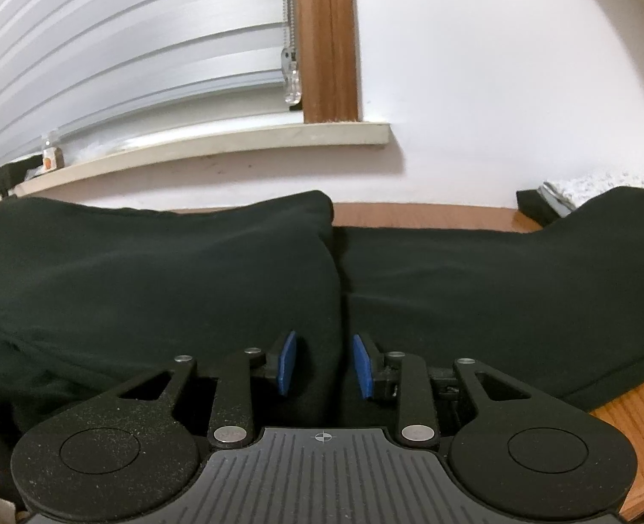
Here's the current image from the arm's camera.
Prompt: Relative to the camera, is the surface at (140, 91) farther off than the surface at (549, 105)? Yes or no?
Response: yes

Prompt: Between the surface at (549, 105) and the surface at (98, 125), how far is it? Write numbers in words.
Response: eighty-one centimetres

Prompt: Checking: how far is the surface at (499, 333) from the surface at (408, 323)? Write numbers in words.
Response: six centimetres

Prompt: How far is the surface at (426, 417) from where the picture was taken? Write numbers in words.
Response: six centimetres

Prompt: Give the 3D distance separating the surface at (175, 404) and the surface at (426, 417). Write numbers in words.
Response: six centimetres

Prompt: What is the distance between the camera and the surface at (408, 323)? Write numbers in words.
Response: seventeen centimetres

